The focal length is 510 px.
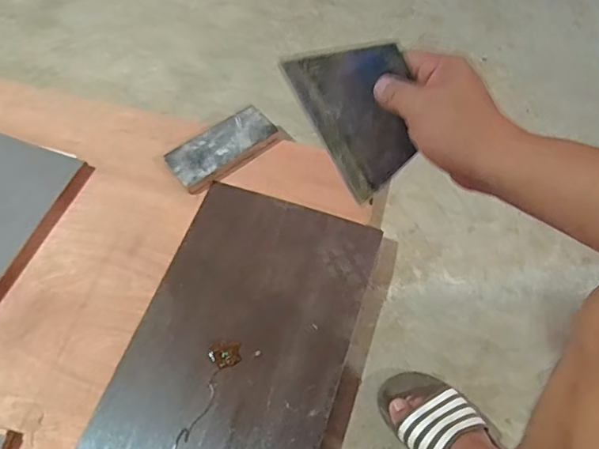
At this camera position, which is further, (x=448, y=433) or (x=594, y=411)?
(x=448, y=433)

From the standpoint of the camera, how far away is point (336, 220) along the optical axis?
0.859m

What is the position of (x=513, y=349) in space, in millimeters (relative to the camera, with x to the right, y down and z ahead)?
(339, 199, 788)

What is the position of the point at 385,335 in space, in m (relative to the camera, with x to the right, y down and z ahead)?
(0.139, 0.178, 0.808)

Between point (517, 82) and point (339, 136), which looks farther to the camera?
point (517, 82)

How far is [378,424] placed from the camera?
2.431 feet

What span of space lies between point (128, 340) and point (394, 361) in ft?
1.330

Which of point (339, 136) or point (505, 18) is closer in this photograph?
point (339, 136)

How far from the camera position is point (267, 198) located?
886 millimetres

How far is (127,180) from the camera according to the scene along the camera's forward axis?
908 millimetres

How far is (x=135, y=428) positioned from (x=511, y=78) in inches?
38.71

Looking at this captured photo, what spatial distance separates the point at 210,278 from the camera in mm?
794

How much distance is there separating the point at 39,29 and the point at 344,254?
0.880 metres

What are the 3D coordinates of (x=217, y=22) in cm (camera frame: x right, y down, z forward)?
(-19.0, -47.3, 119.7)

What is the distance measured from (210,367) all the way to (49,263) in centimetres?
32.4

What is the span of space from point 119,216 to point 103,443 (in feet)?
1.179

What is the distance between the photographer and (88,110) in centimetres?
100.2

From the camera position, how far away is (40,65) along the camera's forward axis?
3.628ft

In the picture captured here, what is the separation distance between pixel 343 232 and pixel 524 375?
362mm

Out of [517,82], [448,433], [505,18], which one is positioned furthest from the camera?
[505,18]

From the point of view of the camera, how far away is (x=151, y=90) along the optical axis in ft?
3.606

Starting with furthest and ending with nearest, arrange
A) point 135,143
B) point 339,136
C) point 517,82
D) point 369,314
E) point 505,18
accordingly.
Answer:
point 505,18, point 517,82, point 135,143, point 369,314, point 339,136

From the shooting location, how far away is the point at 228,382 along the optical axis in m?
0.732
